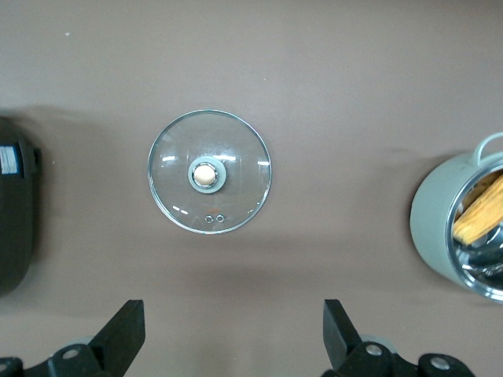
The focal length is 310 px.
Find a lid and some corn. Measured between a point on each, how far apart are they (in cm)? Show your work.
Lid: at (208, 160), depth ≈ 55.9 cm
Corn: at (482, 215), depth ≈ 51.2 cm
Difference in the image plane ≈ 48.1 cm
Depth difference = 55.9 - 51.2 = 4.7 cm
Total distance = sqrt(difference in the image plane^2 + depth difference^2) = sqrt(48.1^2 + 4.7^2) = 48.3 cm
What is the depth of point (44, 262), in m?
0.615
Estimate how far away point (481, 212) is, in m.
0.513
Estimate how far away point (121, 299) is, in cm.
62.1
